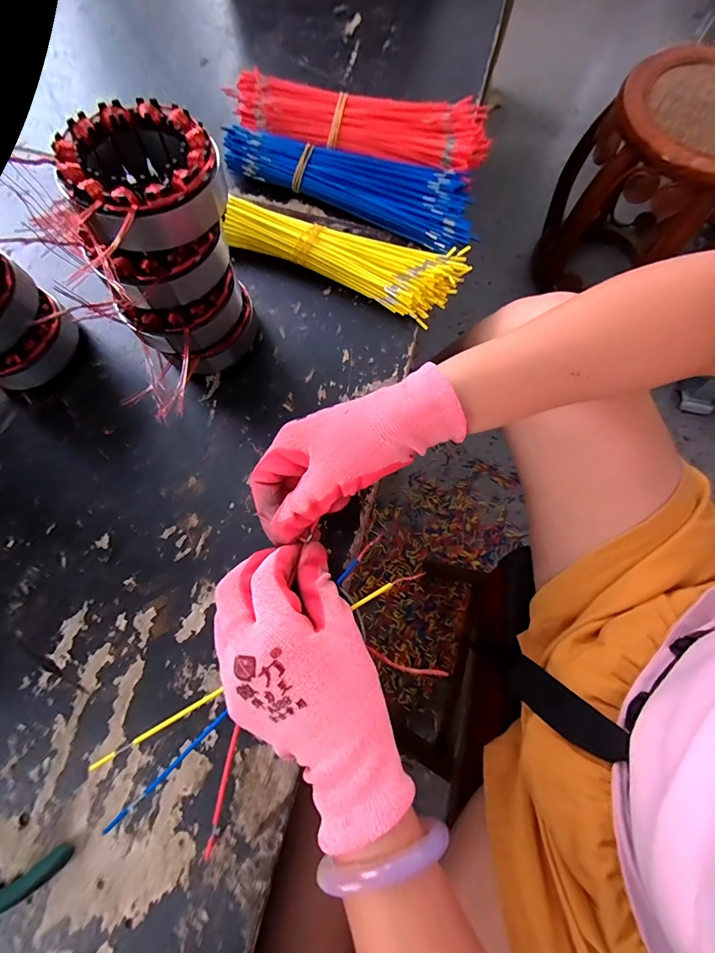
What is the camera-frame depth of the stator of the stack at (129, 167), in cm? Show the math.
Edges: (55, 174), (224, 174)
Real span across the line of sight ≈ 9.7 cm
Apparent span = 224 − 55 = 169 px
Focal length ≈ 400 px
Distance = focal length × real span / apparent span = 400 × 9.7 / 169 = 23.0 cm
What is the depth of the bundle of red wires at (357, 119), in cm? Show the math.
Edges: (236, 107), (490, 139)
Real span across the line of sight ≈ 26.5 cm
Apparent span = √((490 − 236)² + (139 − 107)²) = 256 px
Distance = focal length × real span / apparent span = 400 × 26.5 / 256 = 41.4 cm
